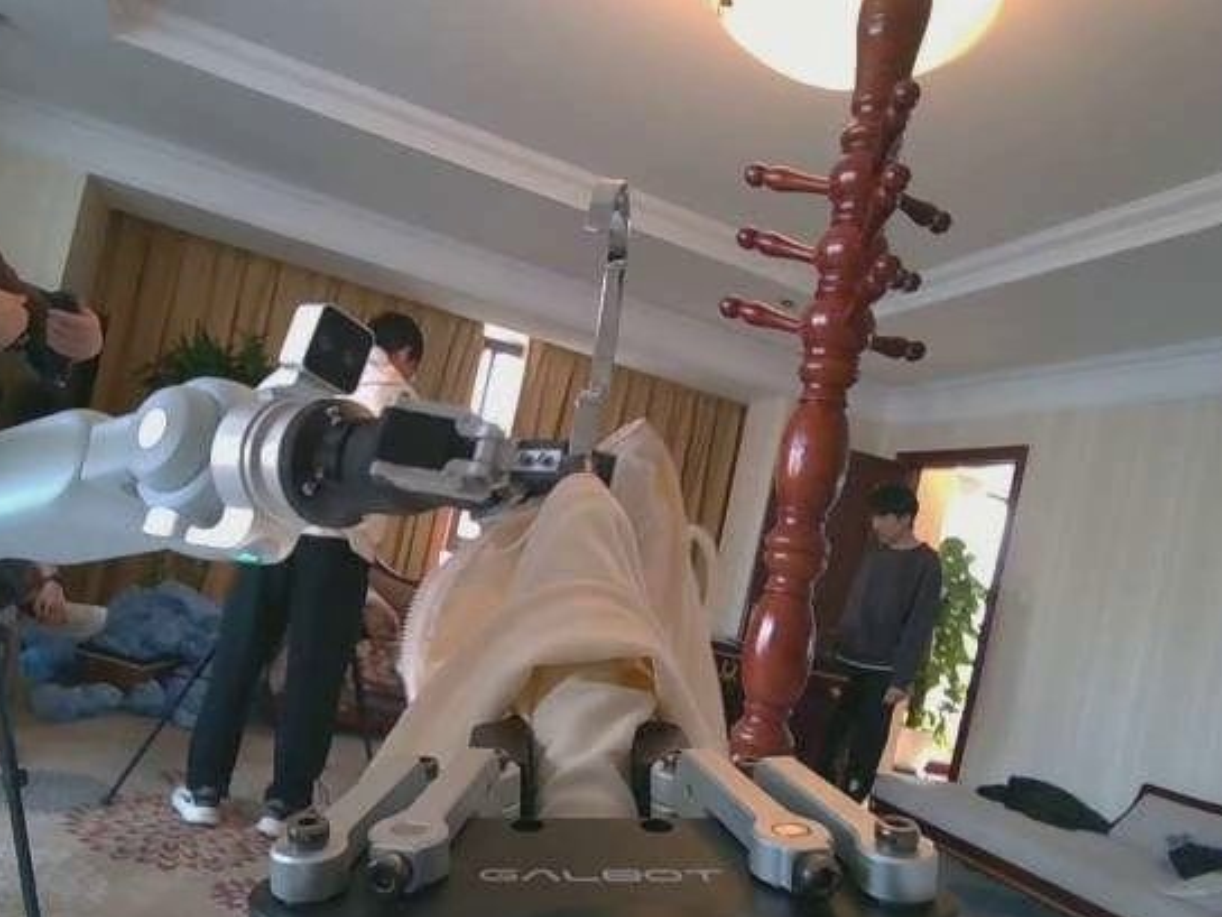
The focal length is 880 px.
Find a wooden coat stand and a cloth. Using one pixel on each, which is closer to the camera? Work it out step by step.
Wooden coat stand: pixel (855, 263), depth ≈ 105.6 cm
Cloth: pixel (889, 613), depth ≈ 364.7 cm
Depths: 105.6 < 364.7
Answer: wooden coat stand
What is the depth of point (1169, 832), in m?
3.273
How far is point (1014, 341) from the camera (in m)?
4.163
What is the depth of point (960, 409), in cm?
502.5
